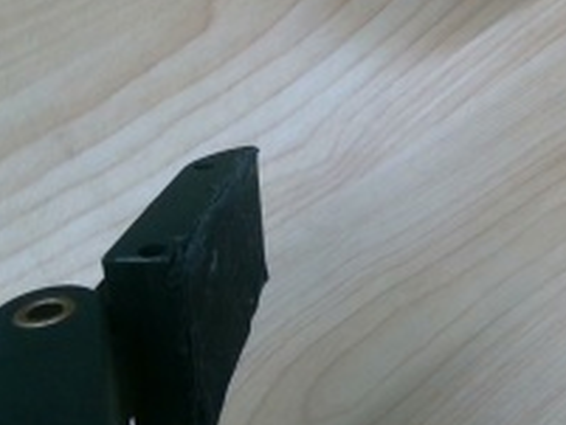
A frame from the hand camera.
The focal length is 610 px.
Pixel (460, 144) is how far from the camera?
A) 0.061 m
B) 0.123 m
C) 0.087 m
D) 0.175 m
D
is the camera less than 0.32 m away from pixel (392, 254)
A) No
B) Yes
B
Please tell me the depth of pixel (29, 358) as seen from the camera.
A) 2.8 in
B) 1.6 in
A
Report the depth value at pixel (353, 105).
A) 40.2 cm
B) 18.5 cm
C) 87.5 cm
B
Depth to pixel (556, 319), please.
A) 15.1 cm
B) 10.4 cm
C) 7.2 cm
A
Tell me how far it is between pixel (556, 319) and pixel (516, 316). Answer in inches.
0.4 in.
